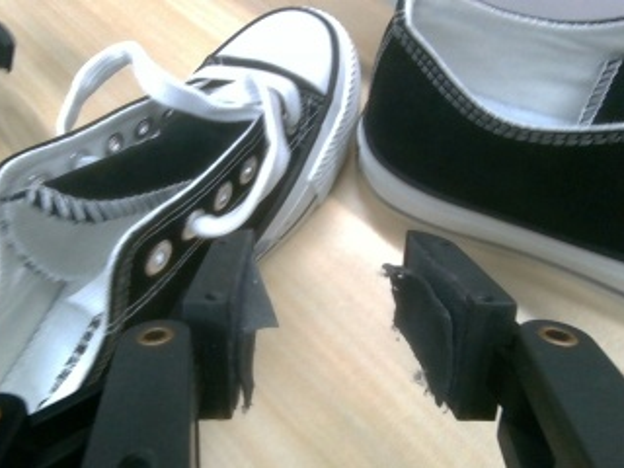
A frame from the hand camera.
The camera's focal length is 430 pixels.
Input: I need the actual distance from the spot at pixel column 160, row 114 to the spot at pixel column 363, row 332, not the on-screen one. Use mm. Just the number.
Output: 119
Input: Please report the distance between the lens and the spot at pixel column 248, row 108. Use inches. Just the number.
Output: 6.1
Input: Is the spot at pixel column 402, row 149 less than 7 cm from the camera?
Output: no
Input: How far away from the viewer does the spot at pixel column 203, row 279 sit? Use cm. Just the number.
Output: 7.9
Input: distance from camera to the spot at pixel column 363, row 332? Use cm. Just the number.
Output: 18.1
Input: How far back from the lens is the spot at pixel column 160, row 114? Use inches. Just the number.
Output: 6.1
